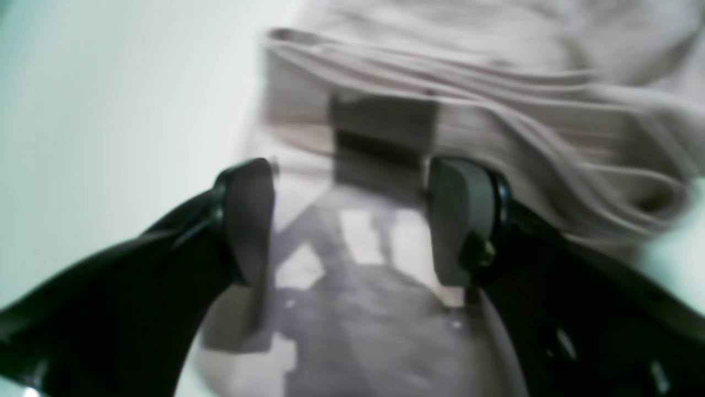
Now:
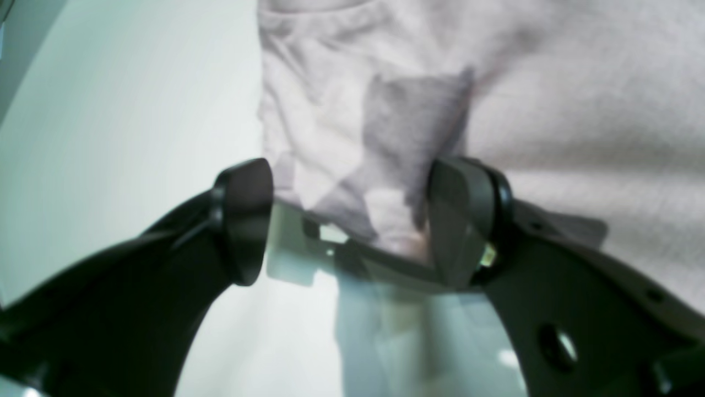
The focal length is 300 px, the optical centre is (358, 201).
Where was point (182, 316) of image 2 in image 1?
on the gripper
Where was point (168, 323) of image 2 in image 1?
on the gripper
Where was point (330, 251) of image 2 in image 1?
hidden
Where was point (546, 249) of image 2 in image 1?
on the gripper
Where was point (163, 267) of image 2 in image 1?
on the gripper
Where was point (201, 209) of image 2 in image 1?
on the gripper
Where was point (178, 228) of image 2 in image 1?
on the gripper
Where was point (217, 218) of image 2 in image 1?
on the gripper
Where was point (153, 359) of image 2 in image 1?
on the gripper
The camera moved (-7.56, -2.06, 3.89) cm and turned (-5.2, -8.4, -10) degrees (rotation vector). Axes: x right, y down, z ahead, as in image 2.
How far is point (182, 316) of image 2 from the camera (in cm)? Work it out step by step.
Same point in image 1: it moves with the camera, so can't triangulate
Estimated depth ≈ 6.9 cm
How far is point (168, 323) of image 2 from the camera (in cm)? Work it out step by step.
Same point in image 1: it moves with the camera, so can't triangulate
Estimated depth ≈ 6.5 cm
